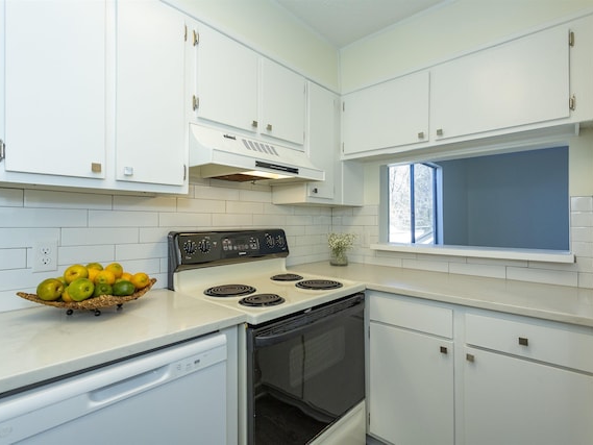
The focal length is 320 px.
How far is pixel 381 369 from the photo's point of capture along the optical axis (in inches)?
68.3

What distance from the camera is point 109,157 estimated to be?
4.00 feet

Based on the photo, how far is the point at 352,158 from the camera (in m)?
2.35

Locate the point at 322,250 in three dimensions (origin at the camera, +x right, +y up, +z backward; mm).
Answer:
(216, -234, -2638)

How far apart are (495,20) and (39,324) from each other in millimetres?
2548

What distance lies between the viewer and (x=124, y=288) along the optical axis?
115 cm

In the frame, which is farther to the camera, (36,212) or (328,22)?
(328,22)

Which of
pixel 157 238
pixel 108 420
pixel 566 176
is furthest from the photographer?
pixel 566 176

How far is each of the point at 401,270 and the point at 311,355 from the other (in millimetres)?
1080

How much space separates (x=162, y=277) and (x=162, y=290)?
65 mm

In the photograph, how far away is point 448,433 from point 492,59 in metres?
1.92

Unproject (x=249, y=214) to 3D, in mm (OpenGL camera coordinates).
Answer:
(-305, 54, -2051)

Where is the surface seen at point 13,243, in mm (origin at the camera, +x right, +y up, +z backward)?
(-1077, -79, -1196)

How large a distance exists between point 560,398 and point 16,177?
2.12 m

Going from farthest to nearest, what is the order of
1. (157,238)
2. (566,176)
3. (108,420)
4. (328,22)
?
1. (566,176)
2. (328,22)
3. (157,238)
4. (108,420)

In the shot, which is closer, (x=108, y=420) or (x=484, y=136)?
(x=108, y=420)

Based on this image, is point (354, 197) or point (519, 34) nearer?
point (519, 34)

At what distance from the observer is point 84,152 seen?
1.15 meters

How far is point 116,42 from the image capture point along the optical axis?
1227 millimetres

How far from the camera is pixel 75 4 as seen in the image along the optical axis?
3.67 feet

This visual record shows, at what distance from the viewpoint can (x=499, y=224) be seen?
4.79 meters

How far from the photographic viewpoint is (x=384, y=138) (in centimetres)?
214

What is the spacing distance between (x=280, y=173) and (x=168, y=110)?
0.61 m
